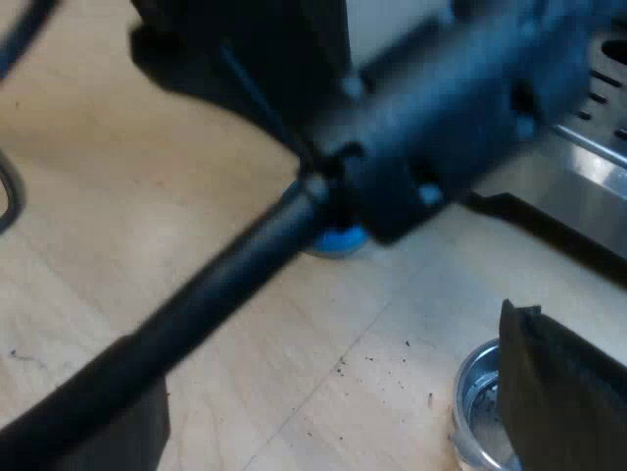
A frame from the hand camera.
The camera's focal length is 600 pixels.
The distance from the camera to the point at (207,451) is 239 millimeters.
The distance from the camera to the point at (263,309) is 281 millimeters.
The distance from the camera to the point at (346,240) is 292 millimeters.
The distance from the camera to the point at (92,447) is 76 millimeters.
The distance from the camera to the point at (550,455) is 92 millimeters.
